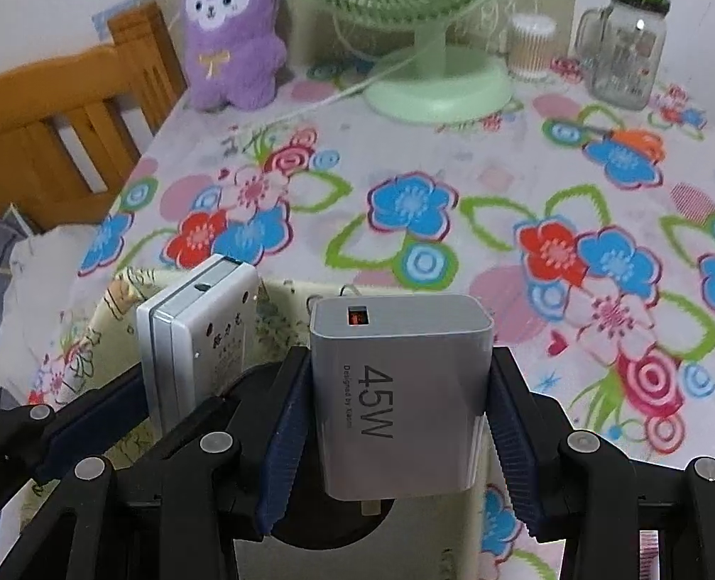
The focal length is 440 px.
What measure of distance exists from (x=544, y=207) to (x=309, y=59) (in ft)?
1.289

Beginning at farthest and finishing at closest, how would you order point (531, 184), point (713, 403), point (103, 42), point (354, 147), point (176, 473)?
point (103, 42) → point (354, 147) → point (531, 184) → point (713, 403) → point (176, 473)

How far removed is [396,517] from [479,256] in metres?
0.193

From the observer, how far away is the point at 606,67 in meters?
0.383

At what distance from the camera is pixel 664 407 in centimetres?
22.3

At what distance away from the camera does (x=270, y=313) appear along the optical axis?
0.213 metres

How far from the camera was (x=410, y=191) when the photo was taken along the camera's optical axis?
1.185 feet

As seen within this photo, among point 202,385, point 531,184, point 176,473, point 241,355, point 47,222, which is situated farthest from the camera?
point 47,222

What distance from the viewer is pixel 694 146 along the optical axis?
0.360 m

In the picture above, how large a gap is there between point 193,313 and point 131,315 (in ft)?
0.435

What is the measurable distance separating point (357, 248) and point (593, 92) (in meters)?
0.356

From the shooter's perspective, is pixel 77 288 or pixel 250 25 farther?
pixel 250 25

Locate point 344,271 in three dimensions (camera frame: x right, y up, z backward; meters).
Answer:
(-0.010, 0.013, -0.325)

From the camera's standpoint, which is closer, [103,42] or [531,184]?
[531,184]

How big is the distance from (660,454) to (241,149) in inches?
18.12

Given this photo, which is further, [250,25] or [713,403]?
[250,25]

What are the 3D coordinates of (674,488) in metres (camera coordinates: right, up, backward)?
(0.060, -0.041, -0.062)

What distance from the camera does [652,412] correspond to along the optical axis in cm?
22.4

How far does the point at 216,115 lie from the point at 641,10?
0.509 meters

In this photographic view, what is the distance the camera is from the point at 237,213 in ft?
1.246

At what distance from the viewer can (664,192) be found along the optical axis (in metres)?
0.326

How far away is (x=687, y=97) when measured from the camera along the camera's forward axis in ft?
1.363

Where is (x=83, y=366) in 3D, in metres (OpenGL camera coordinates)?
(-0.141, -0.042, -0.191)
